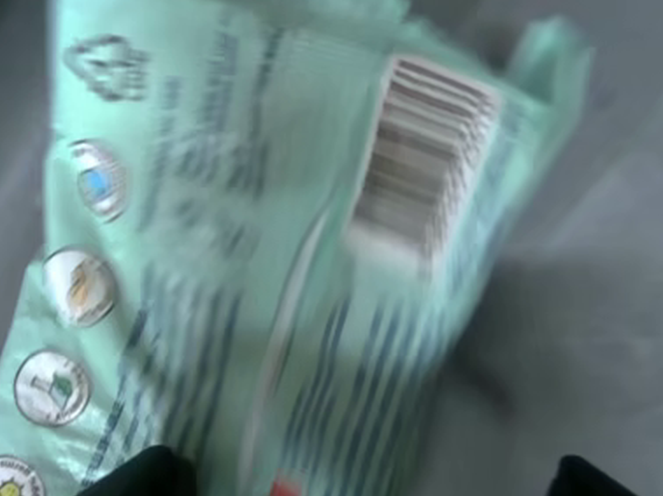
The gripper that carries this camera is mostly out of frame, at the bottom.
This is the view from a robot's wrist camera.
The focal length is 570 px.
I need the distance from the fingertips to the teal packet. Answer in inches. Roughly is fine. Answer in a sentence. From the fingertips, the distance to the teal packet comes to 2 inches.
